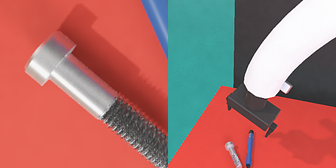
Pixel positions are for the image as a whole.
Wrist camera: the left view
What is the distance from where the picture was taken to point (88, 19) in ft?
0.70

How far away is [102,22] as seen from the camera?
0.693ft

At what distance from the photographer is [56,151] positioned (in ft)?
0.82

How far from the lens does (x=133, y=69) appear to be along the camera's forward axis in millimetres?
216
